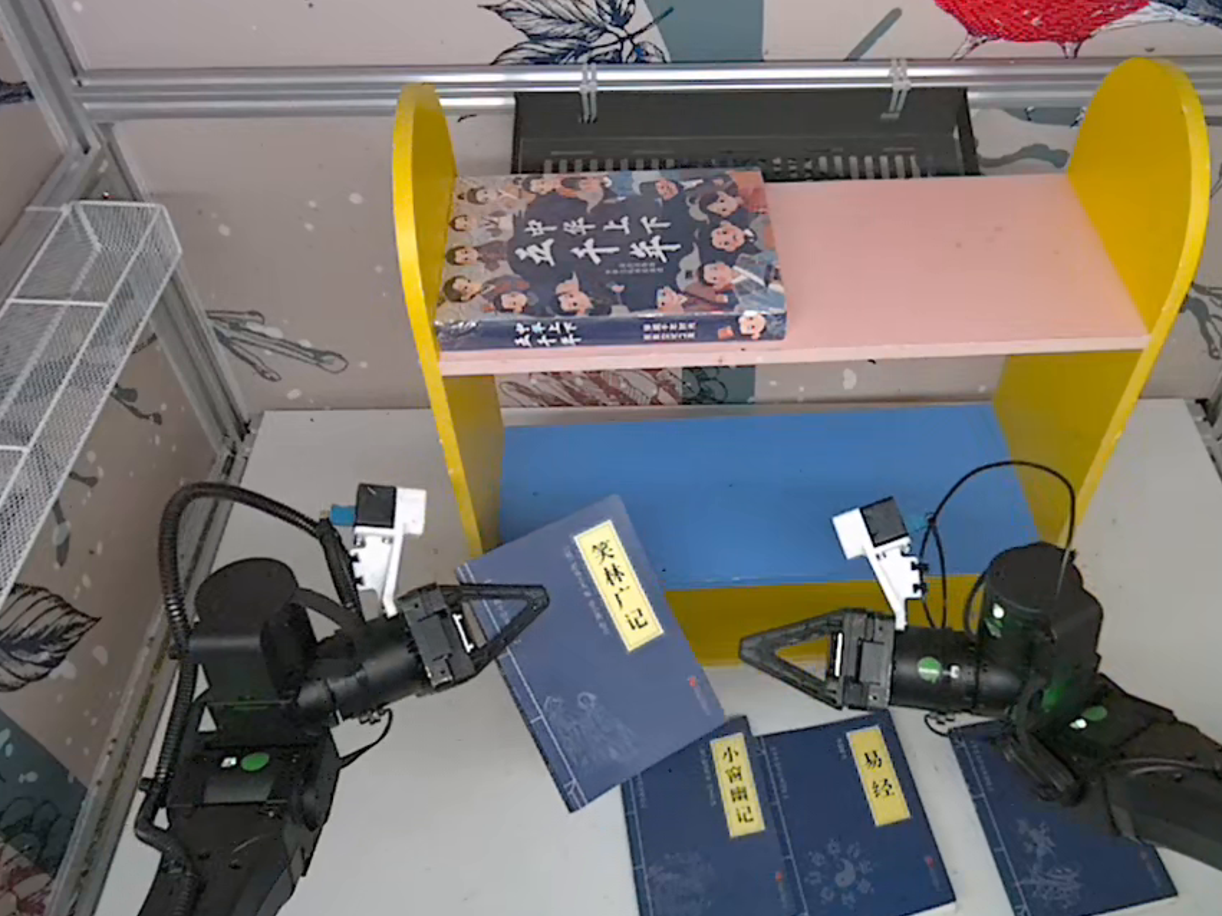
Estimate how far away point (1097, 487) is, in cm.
84.7
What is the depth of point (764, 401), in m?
1.25
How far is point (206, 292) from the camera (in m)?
1.14
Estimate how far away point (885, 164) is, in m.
0.96
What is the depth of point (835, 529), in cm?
72.9
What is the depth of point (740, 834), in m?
0.89
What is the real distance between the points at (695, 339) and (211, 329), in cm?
71.1
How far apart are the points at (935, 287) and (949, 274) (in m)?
0.02
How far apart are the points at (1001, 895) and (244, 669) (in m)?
0.63
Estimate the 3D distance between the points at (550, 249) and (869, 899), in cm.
57.4
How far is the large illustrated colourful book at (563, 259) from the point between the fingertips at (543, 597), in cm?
23.8
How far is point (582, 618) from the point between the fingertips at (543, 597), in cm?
3.2
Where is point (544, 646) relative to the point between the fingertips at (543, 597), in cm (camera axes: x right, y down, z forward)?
0.2, 3.3, -0.9
